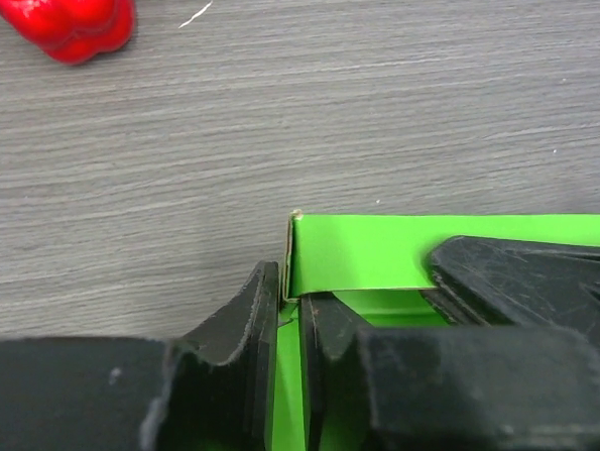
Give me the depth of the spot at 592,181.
About 21.3 cm.
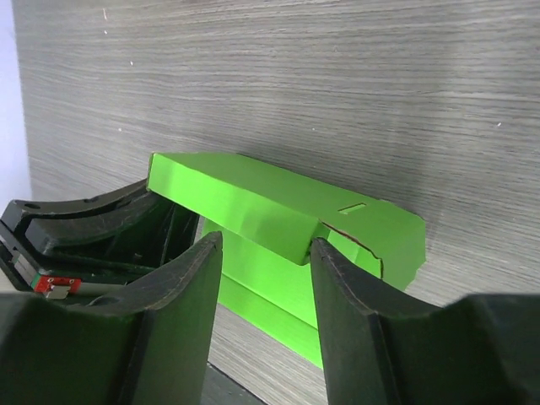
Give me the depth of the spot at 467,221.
About 18.2 cm.
